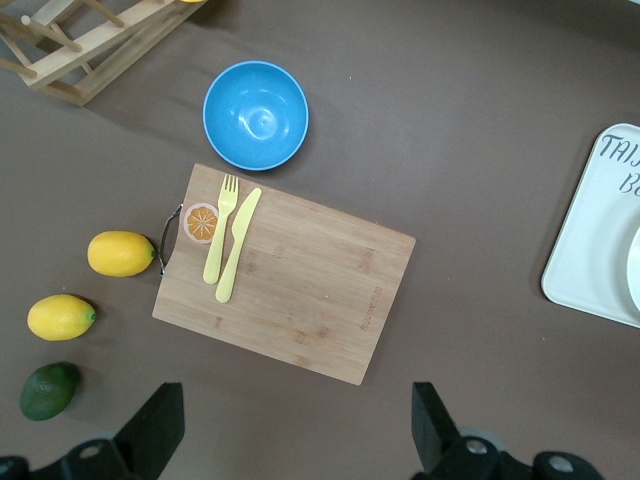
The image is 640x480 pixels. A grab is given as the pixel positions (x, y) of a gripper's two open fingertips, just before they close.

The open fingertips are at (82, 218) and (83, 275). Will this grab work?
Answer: No

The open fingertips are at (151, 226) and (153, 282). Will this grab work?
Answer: No

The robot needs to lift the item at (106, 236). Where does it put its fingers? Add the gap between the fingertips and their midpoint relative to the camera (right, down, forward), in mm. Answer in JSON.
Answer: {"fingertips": [[123, 280], [126, 223]], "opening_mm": 81, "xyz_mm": [-282, 12, 547]}

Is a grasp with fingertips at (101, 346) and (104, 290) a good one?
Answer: No

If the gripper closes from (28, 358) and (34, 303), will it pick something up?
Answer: No

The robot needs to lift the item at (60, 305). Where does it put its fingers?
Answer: [[53, 287], [76, 343]]

